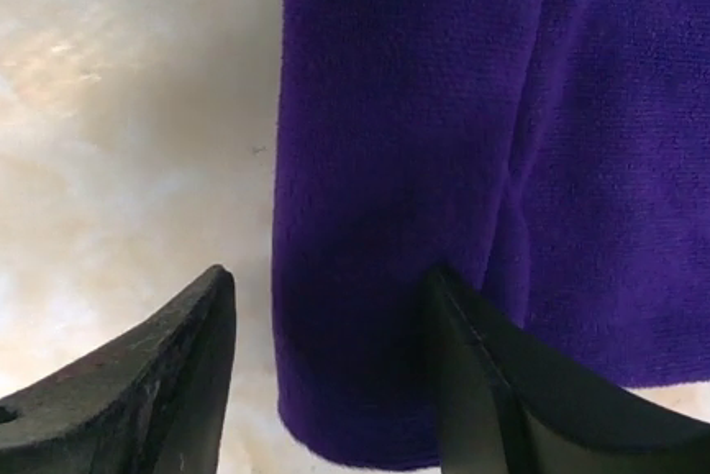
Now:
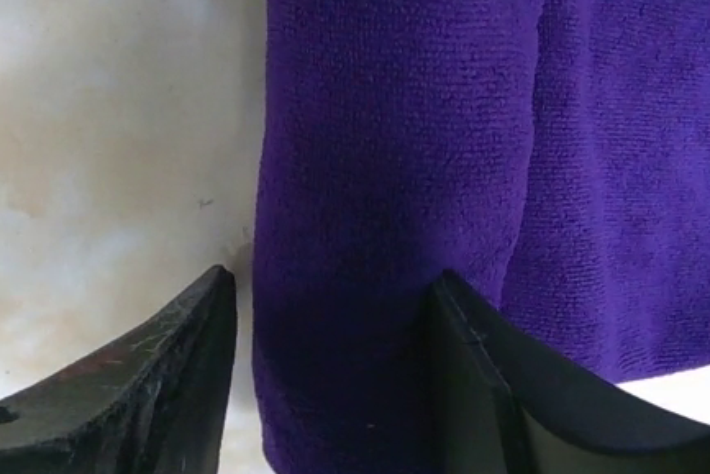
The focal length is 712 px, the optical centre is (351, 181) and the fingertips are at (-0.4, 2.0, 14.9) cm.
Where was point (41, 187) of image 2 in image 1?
[109, 122]
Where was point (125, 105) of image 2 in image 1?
[186, 52]
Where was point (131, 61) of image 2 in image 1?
[194, 13]
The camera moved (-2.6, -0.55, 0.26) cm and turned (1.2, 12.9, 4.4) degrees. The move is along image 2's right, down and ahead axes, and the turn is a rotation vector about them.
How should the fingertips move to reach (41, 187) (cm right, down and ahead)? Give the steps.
In image 1: (109, 122)
Lens distortion: small
Corrected for the turn = (109, 122) rotated by (-1.2, -12.9, -4.4) degrees = (-92, 159)
Disparity in x = -92 - 41 = -133 px
Pixels from centre = -92 - 351 = -443 px
Depth = (focal length × move right - pixels from centre × move ahead) / disparity = (712 × (-2.6) - (-443) × 0.26) / (-133) = (-1851.2 - (-115.18)) / (-133) = -1736.02 / (-133) = 13.1 cm
Right of the camera = (x - centre x) × depth / focal length = (41 - 351) × 13.1 / 712 = -5.7 cm
Down from the camera = (y - centre y) × depth / focal length = (187 - 181) × 13.1 / 712 = 0.1 cm
Offset = (right, down, depth) - fingertips = (-5.7, 0.1, 13.1) - (-0.4, 2.0, 14.9) = (-5.3, -1.9, -1.8) cm
Between the fingers? no
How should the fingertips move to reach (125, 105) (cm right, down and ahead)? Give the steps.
In image 1: (186, 52)
Lens distortion: small
Corrected for the turn = (186, 52) rotated by (-1.2, -12.9, -4.4) degrees = (-4, 78)
Disparity in x = -4 - 125 = -129 px
Pixels from centre = -4 - 351 = -355 px
Depth = (focal length × move right - pixels from centre × move ahead) / disparity = (712 × (-2.6) - (-355) × 0.26) / (-129) = (-1851.2 - (-92.3)) / (-129) = -1758.9 / (-129) = 13.6 cm
Right of the camera = (x - centre x) × depth / focal length = (125 - 351) × 13.6 / 712 = -4.3 cm
Down from the camera = (y - centre y) × depth / focal length = (105 - 181) × 13.6 / 712 = -1.5 cm
Offset = (right, down, depth) - fingertips = (-4.3, -1.5, 13.6) - (-0.4, 2.0, 14.9) = (-3.9, -3.5, -1.3) cm
Between the fingers? no
